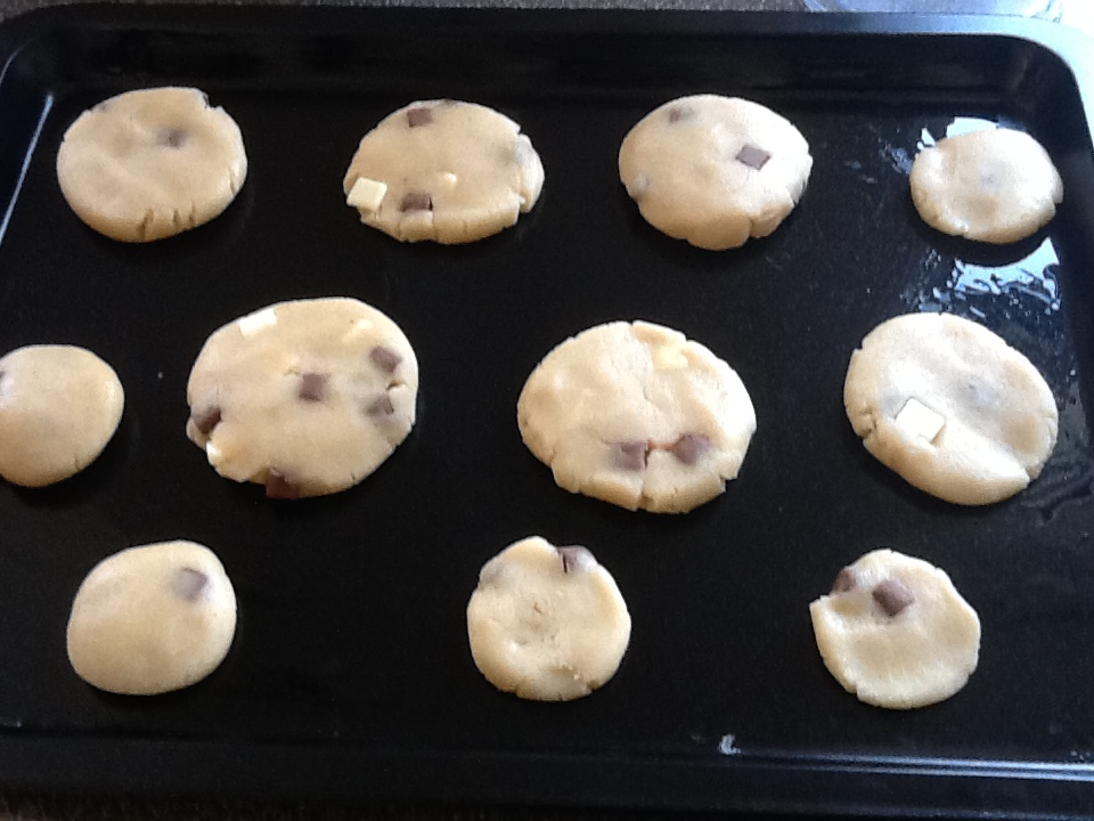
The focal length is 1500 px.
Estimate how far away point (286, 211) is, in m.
0.53
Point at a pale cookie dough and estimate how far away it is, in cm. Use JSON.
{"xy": [638, 417], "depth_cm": 47.8}
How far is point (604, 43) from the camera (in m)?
0.55
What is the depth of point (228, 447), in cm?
47.5
